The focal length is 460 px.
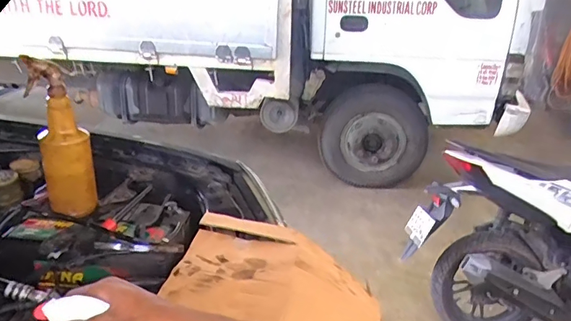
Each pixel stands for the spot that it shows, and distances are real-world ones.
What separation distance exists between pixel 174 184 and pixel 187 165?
69 mm

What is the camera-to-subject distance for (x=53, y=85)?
810mm

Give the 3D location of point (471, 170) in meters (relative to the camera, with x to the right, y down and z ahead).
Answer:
(0.783, 0.040, 1.916)

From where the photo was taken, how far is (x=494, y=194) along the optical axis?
197.6 cm

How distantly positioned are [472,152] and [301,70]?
125.4 centimetres

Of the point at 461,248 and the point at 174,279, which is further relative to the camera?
the point at 461,248

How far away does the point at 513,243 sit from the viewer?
6.666 feet

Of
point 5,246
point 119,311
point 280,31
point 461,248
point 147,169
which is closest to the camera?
point 119,311

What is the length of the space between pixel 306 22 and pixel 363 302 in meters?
2.065

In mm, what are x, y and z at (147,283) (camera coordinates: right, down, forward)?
(-234, 207, 768)

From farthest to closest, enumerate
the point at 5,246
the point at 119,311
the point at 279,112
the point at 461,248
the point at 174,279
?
1. the point at 279,112
2. the point at 461,248
3. the point at 5,246
4. the point at 174,279
5. the point at 119,311

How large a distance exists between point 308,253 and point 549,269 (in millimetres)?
1591

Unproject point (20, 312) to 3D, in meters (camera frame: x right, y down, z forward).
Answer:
(-0.419, 0.240, 0.719)

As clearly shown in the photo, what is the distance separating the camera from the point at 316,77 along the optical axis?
9.240ft

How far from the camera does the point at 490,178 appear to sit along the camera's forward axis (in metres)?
1.932

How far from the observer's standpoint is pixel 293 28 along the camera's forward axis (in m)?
2.710

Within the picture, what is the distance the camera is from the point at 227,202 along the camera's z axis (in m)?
0.981

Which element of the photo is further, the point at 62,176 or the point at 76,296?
the point at 62,176

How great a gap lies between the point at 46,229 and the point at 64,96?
0.805 ft

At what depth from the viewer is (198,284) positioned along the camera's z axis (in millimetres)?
732

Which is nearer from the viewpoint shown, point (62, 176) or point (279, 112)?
point (62, 176)

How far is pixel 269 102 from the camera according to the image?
2971 millimetres

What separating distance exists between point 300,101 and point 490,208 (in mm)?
1325
